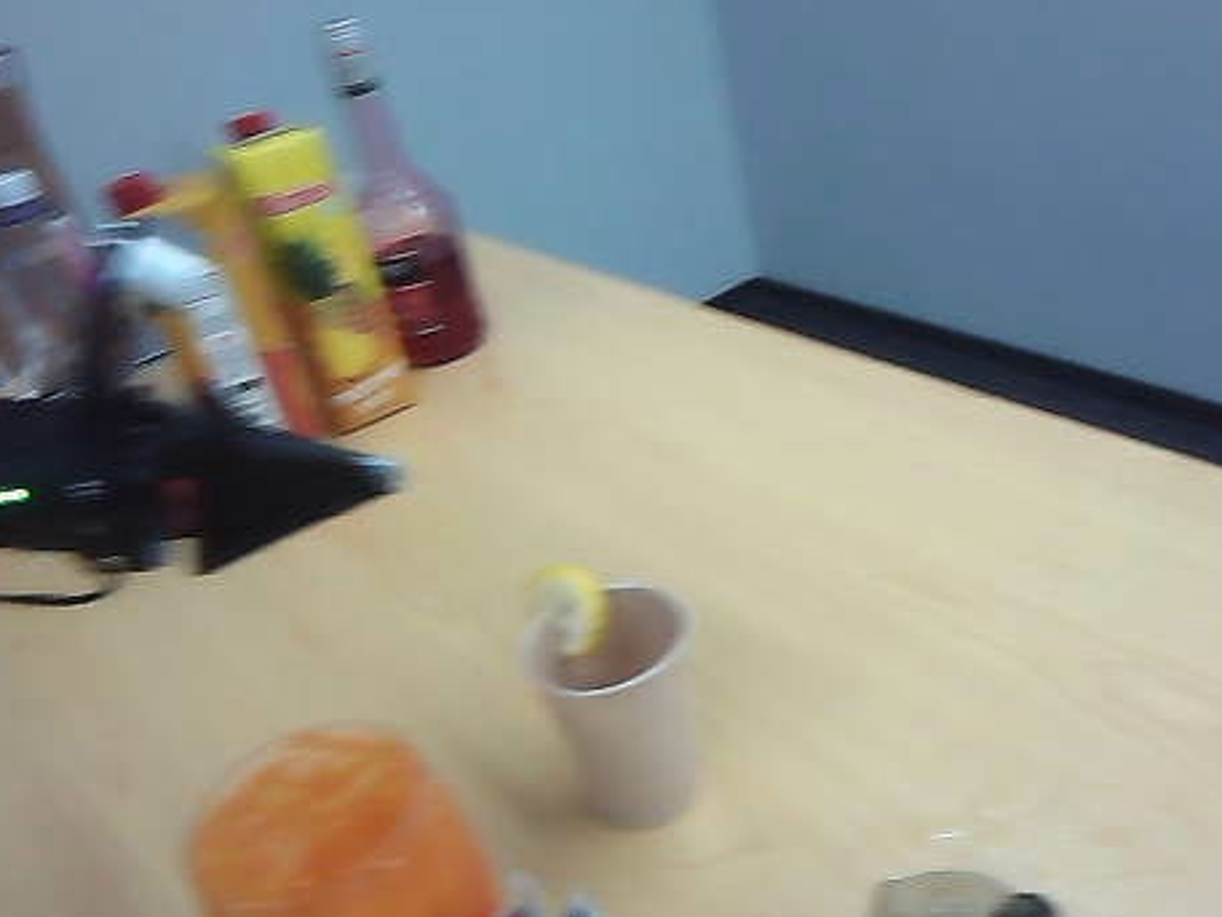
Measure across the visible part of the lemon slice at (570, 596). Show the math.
Real size: about 4.2 cm
Edge pixels: (554, 564), (594, 645)
Size in the image = sqrt((594 - 554)^2 + (645 - 564)^2) = 90 px
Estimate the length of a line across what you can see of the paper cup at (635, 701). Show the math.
Real size: about 8.8 cm
Edge pixels: (604, 631), (682, 808)
Size in the image = sqrt((682 - 604)^2 + (808 - 631)^2) = 193 px
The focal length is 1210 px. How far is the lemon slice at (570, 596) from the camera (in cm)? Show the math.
Depth = focal length * real size / size in the image = 1210 * 4.2 / 90 = 56.5 cm
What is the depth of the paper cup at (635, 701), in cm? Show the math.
Depth = focal length * real size / size in the image = 1210 * 8.8 / 193 = 55.2 cm
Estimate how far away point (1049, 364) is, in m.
2.21
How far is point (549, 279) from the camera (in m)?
1.20
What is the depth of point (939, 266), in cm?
234.1
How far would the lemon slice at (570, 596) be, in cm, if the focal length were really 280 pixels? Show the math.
Depth = focal length * real size / size in the image = 280 * 4.2 / 90 = 13.1 cm
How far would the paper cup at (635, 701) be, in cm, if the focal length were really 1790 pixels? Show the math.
Depth = focal length * real size / size in the image = 1790 * 8.8 / 193 = 81.6 cm
